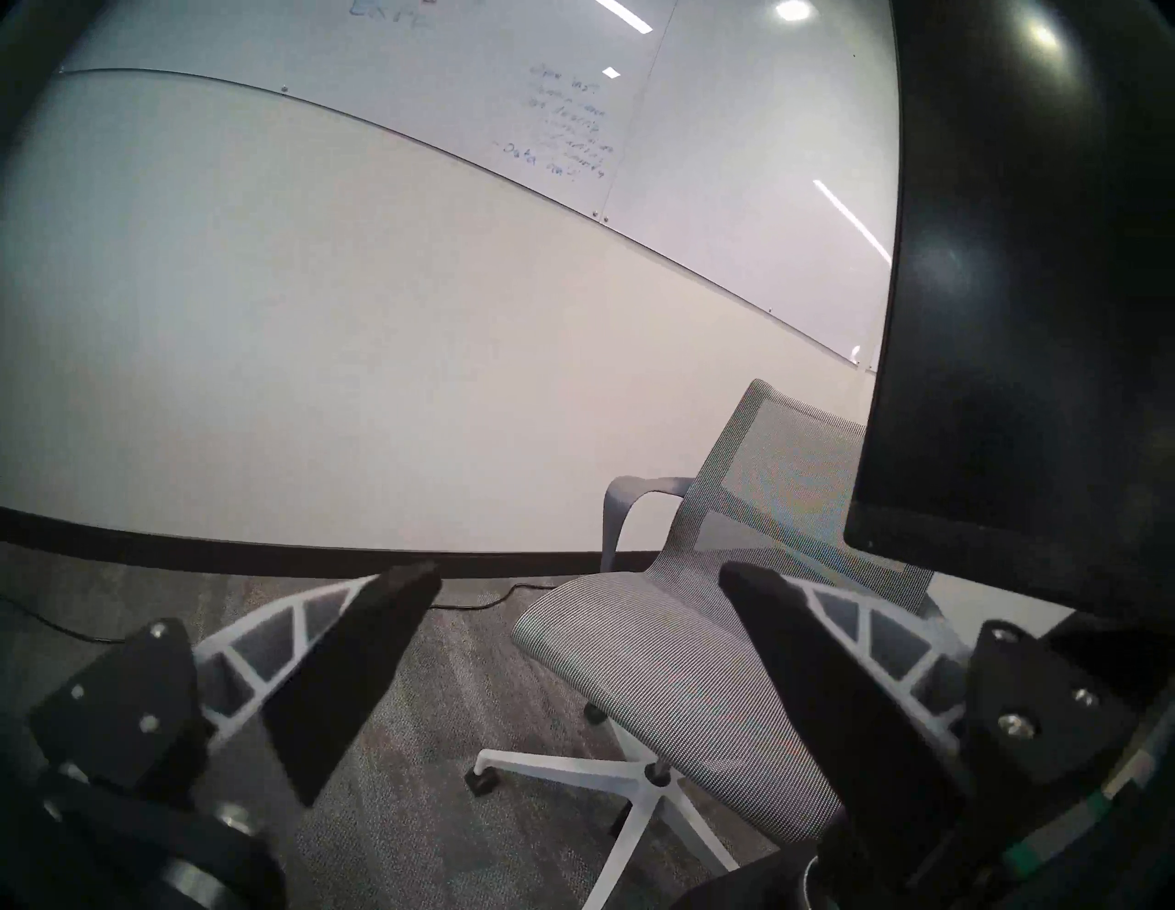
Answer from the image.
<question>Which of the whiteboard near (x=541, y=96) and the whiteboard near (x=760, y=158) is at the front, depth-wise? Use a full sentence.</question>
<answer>Comparing the whiteboard near (x=541, y=96) and the whiteboard near (x=760, y=158), the smaller distance from the camera belongs to the whiteboard near (x=541, y=96).</answer>
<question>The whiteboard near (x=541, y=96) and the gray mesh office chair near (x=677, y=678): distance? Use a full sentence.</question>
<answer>The Euclidean distance from the whiteboard near (x=541, y=96) to the gray mesh office chair near (x=677, y=678) measures 1389 mm.</answer>
